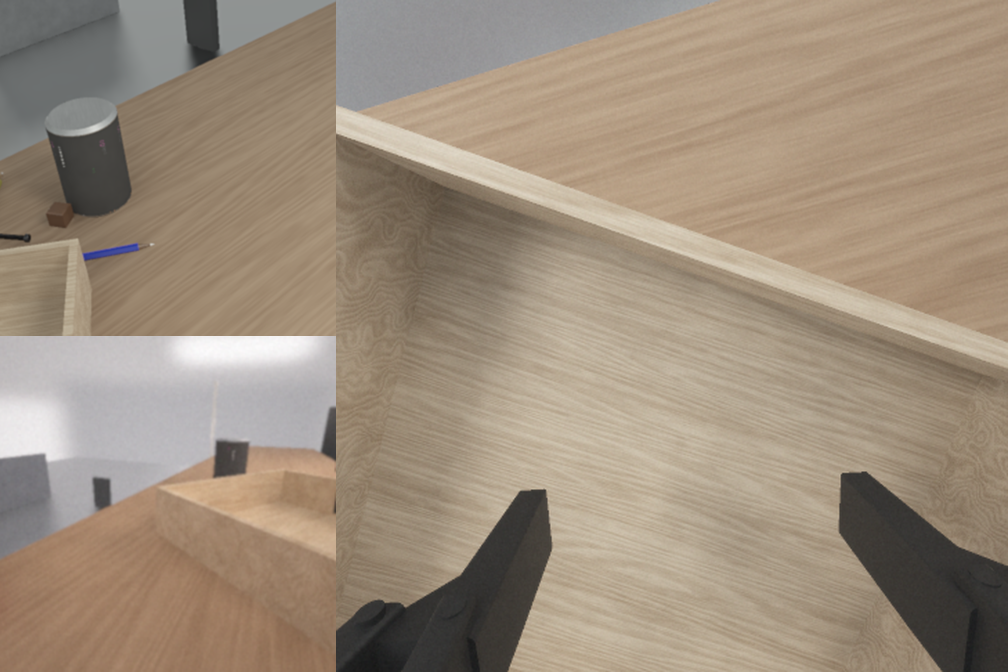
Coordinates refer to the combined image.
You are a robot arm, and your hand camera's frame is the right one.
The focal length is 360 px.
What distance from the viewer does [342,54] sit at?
0.76 meters

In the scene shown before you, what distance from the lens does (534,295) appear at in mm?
161

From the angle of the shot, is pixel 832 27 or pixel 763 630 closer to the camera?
pixel 832 27

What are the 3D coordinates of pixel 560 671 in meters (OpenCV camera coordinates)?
(-0.059, 0.178, 0.187)

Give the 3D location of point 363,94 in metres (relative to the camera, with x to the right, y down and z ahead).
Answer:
(-0.696, -0.543, 0.774)

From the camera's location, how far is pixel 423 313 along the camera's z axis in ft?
0.52

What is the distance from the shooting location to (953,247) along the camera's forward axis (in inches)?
6.62

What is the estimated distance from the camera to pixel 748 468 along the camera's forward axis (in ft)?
0.58

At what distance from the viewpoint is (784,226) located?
0.16m

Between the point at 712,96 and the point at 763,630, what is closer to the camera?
the point at 712,96

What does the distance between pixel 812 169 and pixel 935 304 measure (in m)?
0.09

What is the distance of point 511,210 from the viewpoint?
15.5 cm

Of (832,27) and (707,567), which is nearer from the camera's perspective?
(832,27)

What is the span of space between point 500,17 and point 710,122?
3.096ft

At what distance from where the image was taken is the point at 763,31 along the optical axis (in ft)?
0.50

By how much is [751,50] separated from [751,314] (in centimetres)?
11.2

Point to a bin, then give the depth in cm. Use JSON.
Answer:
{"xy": [625, 434], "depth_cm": 17.1}

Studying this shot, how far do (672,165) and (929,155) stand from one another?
113 millimetres
